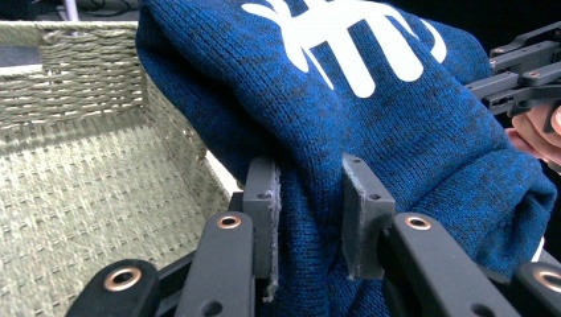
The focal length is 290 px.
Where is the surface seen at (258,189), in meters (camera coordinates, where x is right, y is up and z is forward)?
(-0.006, -0.009, 0.080)

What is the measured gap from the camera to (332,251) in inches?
3.75

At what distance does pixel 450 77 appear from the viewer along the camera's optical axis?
125 millimetres

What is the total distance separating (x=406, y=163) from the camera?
0.12 metres

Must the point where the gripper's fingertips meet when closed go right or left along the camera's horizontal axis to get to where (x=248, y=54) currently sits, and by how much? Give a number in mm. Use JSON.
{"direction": "left", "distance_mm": 19}

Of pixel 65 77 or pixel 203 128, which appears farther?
pixel 65 77

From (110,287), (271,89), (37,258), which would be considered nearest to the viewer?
(110,287)

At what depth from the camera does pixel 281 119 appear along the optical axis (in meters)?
0.08

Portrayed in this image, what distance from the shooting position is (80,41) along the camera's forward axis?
26.7cm

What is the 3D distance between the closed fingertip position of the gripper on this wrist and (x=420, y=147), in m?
0.05

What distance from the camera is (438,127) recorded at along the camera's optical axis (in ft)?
0.39

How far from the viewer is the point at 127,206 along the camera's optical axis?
0.930 feet

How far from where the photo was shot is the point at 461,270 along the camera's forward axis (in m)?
0.05

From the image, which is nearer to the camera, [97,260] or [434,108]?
[434,108]

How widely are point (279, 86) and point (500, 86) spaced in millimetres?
163

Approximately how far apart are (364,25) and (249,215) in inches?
4.28

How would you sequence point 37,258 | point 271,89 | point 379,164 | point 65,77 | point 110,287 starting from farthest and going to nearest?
1. point 65,77
2. point 37,258
3. point 379,164
4. point 271,89
5. point 110,287

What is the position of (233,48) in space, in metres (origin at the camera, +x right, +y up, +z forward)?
(-0.013, 0.031, 0.080)

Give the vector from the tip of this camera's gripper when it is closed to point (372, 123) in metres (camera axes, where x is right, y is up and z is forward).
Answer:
(0.030, 0.023, 0.011)

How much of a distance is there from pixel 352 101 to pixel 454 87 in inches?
1.76

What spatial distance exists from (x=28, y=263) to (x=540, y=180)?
1.162 feet

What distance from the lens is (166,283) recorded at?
6.4 cm

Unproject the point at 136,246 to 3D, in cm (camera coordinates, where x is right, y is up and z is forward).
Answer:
(-13.2, -8.1, 26.3)

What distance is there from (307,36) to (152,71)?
6.7 centimetres

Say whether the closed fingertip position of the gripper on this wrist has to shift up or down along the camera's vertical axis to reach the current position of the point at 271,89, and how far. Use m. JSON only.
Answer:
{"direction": "up", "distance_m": 0.027}

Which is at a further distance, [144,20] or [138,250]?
[138,250]

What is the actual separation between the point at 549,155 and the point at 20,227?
1.428ft
